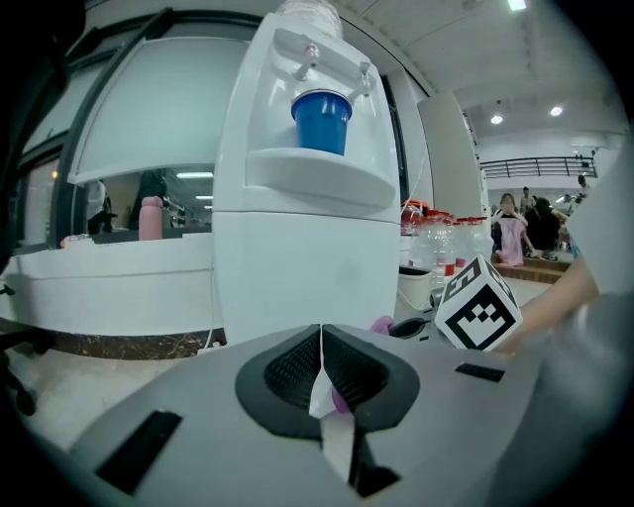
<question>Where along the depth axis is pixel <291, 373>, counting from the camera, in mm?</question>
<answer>About 70 mm.</answer>
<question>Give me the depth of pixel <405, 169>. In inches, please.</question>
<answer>49.9 in.</answer>
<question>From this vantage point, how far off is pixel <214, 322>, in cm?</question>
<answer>About 37.7 cm.</answer>
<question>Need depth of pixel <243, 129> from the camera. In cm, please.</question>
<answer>Depth: 11.3 cm.</answer>
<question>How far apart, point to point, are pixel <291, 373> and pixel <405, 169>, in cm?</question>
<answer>They're about 174.4 cm apart.</answer>
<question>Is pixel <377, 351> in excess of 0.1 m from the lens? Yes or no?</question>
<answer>no</answer>
